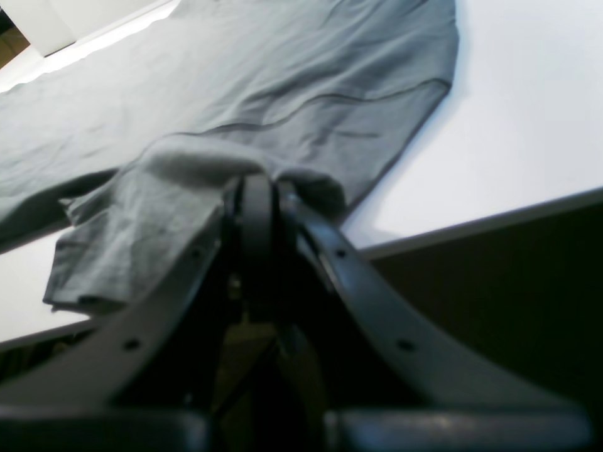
Question: please estimate depth for the spot at pixel x=418, y=125
[inches] Roughly is fine.
Answer: about 7 inches

Question: Check whether the distance from the camera to the spot at pixel x=524, y=135 is below 10 inches. Answer yes or no.
Answer: yes

Question: how far away is the spot at pixel x=539, y=95 from the camera in this shot
[inches] Roughly is fine.
Answer: about 7 inches

Question: More than 14 inches between the camera and the spot at pixel x=560, y=149? Answer yes or no.
Answer: no

Question: Quick check: how far is the spot at pixel x=365, y=102 from the spot at pixel x=524, y=135 in inches? Roughly is fine.
Answer: about 3 inches

Question: What's the depth of the spot at pixel x=365, y=102 in this frame in inches? Roughly is fine.
Answer: about 8 inches

Question: Tell me how far into the scene the spot at pixel x=573, y=86 sits, measured from the camera. [inches] Roughly is fine.
Answer: about 7 inches

